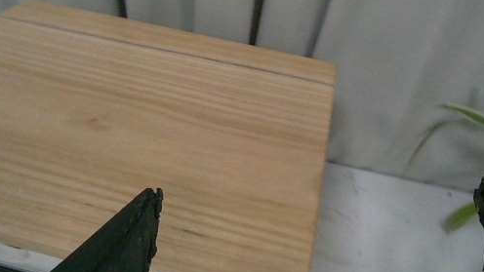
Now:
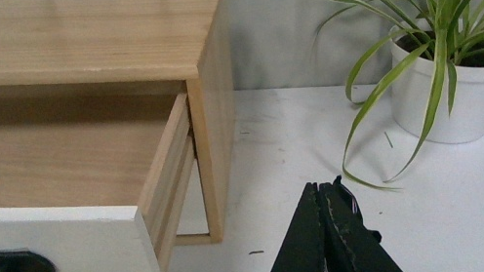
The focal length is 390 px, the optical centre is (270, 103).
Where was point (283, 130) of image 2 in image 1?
[356, 242]
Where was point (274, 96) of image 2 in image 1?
[351, 180]
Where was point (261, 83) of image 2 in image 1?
[338, 157]
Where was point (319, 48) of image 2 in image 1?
[423, 145]
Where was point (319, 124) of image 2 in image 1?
[401, 245]
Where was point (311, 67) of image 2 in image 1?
[405, 161]
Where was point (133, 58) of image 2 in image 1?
[210, 253]
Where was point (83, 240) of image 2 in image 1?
out of view
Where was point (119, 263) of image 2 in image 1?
out of view
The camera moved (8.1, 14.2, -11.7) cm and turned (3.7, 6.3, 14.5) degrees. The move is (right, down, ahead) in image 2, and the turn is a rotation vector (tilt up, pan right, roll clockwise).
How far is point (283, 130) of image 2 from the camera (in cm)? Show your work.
In image 1: (356, 242)
Lens distortion: small
Without the rotation = (356, 242) rotated by (-3.7, -6.3, -14.5) degrees = (349, 246)
Disparity in y = 246 - 130 = 116 px
Pixels from centre = 246 - 103 = 143 px
Depth = (focal length * move down - pixels from centre * move ahead) / disparity = (390 * 14.2 - 143 * (-11.7)) / 116 = (5538 - (-1673.1)) / 116 = 7211.1 / 116 = 62.2 cm
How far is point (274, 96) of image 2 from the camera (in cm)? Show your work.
In image 1: (351, 180)
Lens distortion: small
Without the rotation = (351, 180) rotated by (-3.7, -6.3, -14.5) degrees = (328, 187)
Disparity in y = 187 - 96 = 91 px
Pixels from centre = 187 - 103 = 84 px
Depth = (focal length * move down - pixels from centre * move ahead) / disparity = (390 * 14.2 - 84 * (-11.7)) / 91 = (5538 - (-982.8)) / 91 = 6520.8 / 91 = 71.7 cm
